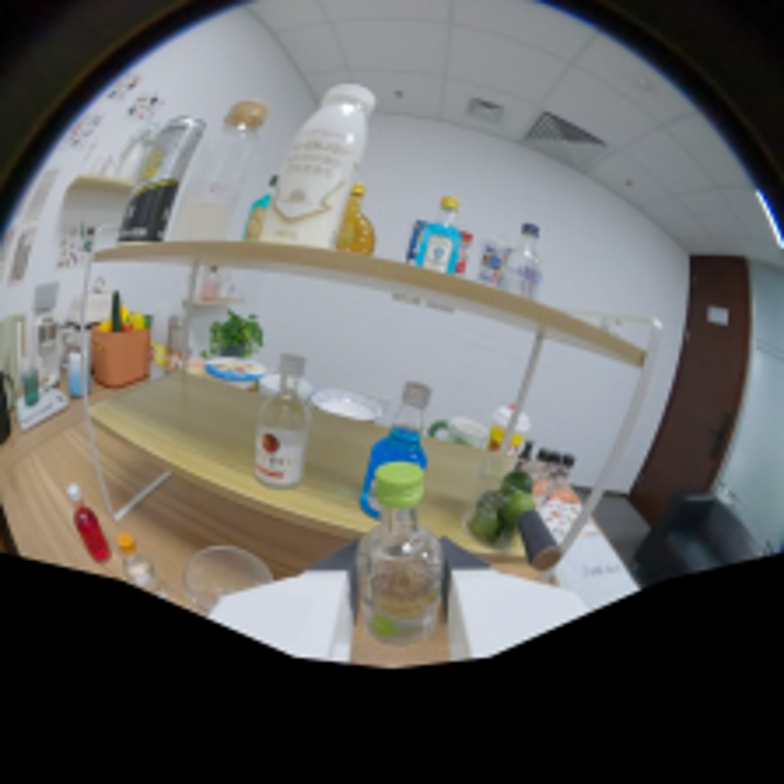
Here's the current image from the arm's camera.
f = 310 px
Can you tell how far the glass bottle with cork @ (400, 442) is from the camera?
Approx. 20.0 centimetres.
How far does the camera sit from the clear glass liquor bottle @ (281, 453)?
Approx. 20.1 centimetres.
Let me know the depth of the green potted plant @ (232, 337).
Approx. 131.8 centimetres.
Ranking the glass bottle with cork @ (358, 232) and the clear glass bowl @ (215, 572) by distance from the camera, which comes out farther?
The glass bottle with cork.
